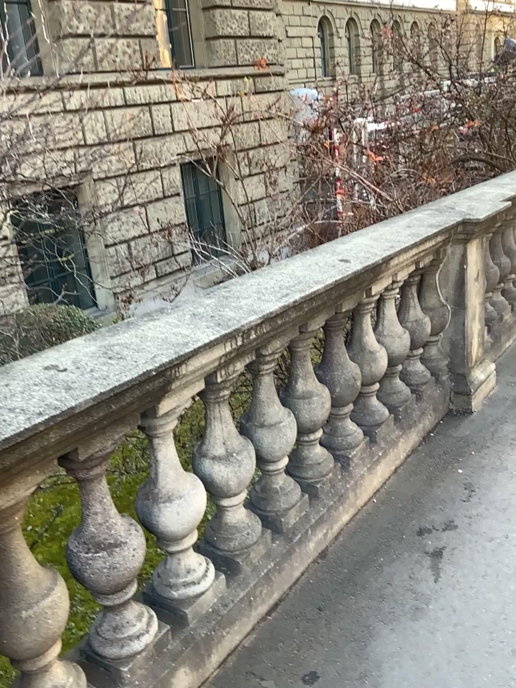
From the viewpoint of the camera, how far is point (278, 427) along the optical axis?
7.85 ft

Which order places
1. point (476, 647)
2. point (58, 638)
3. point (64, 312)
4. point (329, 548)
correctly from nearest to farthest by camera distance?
1. point (58, 638)
2. point (64, 312)
3. point (476, 647)
4. point (329, 548)

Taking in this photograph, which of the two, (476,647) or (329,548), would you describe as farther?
(329,548)

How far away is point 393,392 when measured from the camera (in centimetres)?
313

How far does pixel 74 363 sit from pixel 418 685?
4.37 ft

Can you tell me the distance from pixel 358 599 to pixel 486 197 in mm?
2242

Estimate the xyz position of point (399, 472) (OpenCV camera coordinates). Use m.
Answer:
(0.64, 0.58, 3.07)

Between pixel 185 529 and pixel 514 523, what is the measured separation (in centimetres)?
137

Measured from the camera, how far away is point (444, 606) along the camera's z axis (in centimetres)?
225

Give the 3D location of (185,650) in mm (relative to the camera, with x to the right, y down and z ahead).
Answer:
(-206, 874, 1952)

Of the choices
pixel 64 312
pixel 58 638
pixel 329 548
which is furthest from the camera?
pixel 329 548

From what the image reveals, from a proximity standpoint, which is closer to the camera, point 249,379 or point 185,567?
point 185,567

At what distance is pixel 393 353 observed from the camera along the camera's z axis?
313cm

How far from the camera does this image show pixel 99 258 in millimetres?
2180

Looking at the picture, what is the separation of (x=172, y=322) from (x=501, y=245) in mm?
3191

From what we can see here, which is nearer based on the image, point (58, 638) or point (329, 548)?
point (58, 638)

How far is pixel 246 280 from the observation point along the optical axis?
2.22 metres

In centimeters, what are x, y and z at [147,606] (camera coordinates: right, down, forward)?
(-31, 74, 192)

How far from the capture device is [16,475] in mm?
1373

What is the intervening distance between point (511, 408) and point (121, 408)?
102 inches

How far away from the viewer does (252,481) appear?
93.6 inches

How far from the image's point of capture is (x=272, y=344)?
220 centimetres

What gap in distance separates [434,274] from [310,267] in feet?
4.23
